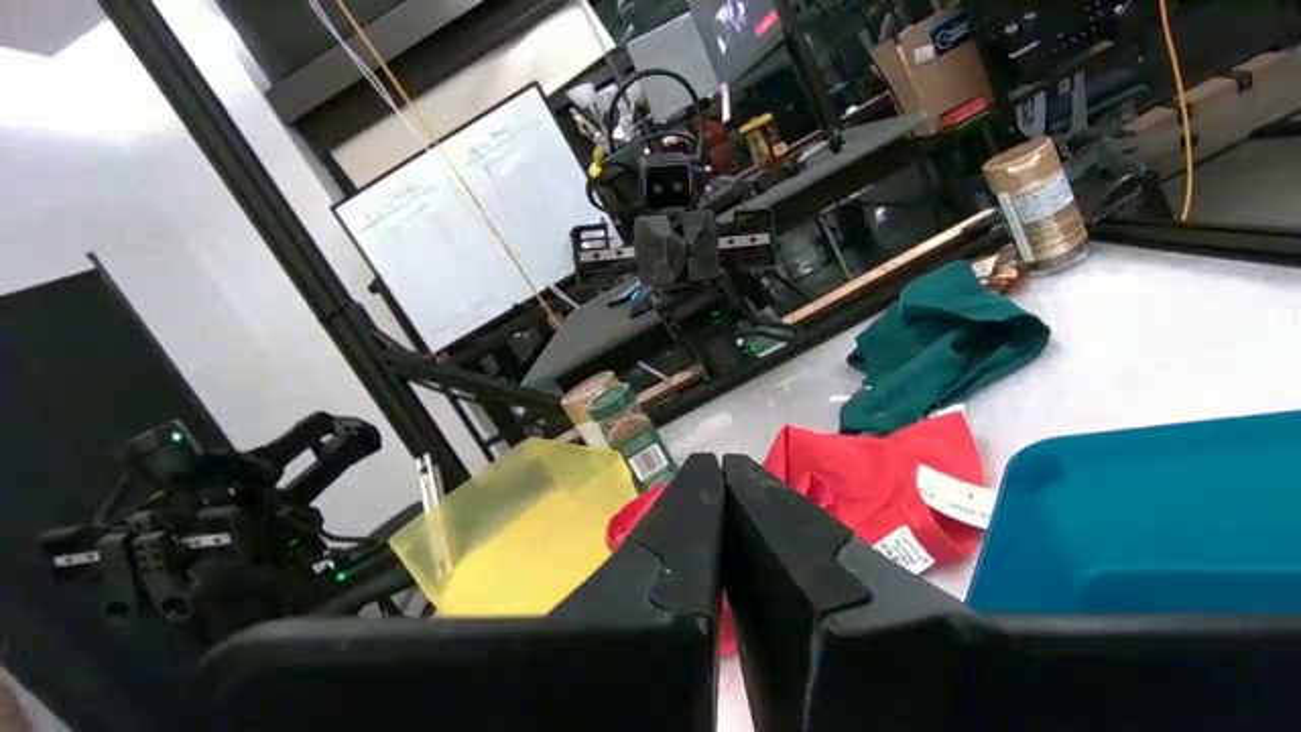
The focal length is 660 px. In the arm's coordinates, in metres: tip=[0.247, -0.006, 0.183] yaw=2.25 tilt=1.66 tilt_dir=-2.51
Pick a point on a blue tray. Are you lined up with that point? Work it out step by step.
Blue tray: pixel (1145, 525)
Spot straight below the gripper: below the image
Gap right in the image ≈ 0.131 m
Gap up in the image ≈ 0.155 m
Image right, in the arm's axes = (cos(yaw), sin(yaw)) = (cos(2.25), sin(2.25)) = (-0.628, 0.778)
Image up, in the arm's axes = (-sin(yaw), cos(yaw)) = (-0.778, -0.628)
Move = gap right * image right + gap up * image up = 0.131 * (-0.628, 0.778) + 0.155 * (-0.778, -0.628) = (-0.203, 0.005) m
Target = tip + move = (0.247, -0.006) + (-0.203, 0.005) = (0.044, -0.001) m
Length of the move = sqrt((-0.203)^2 + 0.005^2) = 0.203 m
Lined up (within 0.02 m)? 0.203 >= 0.02, so no
